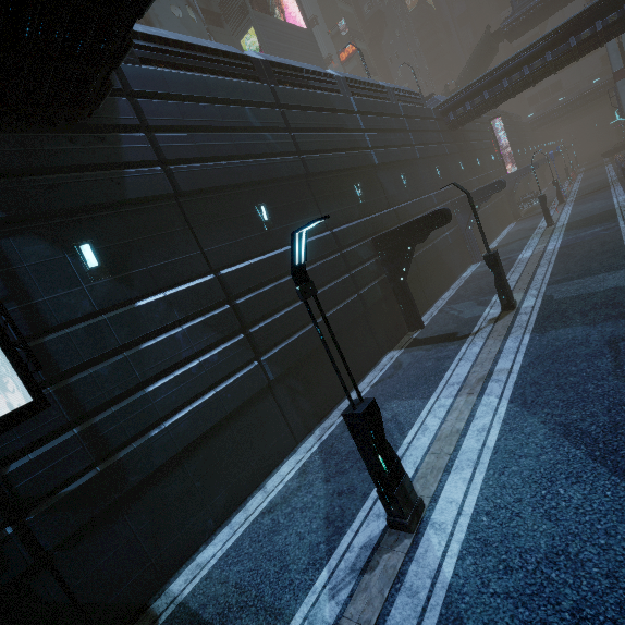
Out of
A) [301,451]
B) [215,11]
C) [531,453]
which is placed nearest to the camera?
[531,453]

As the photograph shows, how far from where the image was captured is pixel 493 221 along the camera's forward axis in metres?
33.0

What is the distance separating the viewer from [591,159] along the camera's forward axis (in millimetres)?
77263

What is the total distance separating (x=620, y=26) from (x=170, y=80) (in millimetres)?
27089

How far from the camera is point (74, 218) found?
8103 millimetres

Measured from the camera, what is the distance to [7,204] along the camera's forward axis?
714 cm

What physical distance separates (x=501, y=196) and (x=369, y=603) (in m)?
40.5

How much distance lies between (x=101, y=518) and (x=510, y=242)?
3029 cm

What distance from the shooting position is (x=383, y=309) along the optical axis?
1622cm

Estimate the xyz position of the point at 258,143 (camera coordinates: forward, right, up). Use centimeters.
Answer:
(1246, -187, 598)

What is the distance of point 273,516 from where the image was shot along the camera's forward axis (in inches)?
327

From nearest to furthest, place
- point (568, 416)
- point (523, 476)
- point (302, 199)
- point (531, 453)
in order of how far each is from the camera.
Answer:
point (523, 476), point (531, 453), point (568, 416), point (302, 199)

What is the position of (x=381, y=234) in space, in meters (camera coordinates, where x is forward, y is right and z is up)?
(15.91, 3.21, 3.57)

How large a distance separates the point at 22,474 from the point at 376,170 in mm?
18233

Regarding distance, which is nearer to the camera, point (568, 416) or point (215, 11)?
point (568, 416)

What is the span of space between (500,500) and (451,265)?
19385mm

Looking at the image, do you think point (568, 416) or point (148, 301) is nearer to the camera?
point (568, 416)

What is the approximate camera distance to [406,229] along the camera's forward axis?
15138 mm

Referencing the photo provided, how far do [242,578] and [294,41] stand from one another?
141 ft

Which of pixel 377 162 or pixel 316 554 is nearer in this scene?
pixel 316 554

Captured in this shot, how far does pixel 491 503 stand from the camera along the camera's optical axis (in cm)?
599

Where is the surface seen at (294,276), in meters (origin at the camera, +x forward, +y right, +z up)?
(5.65, -0.27, 0.59)

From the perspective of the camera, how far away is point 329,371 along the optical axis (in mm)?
12786
